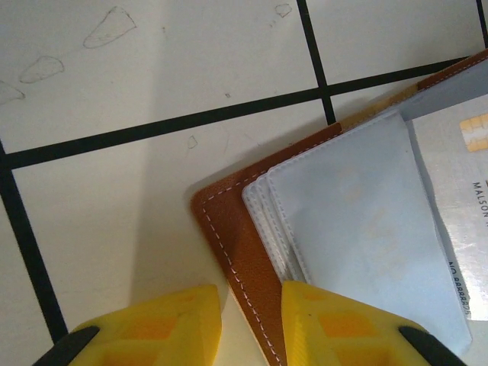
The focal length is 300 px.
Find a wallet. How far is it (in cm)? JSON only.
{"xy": [377, 171], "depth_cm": 9.9}
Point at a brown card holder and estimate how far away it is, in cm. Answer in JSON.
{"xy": [219, 210], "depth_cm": 9.0}
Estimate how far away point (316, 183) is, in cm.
9.1
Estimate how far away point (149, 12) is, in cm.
8.6
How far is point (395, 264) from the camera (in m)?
0.102
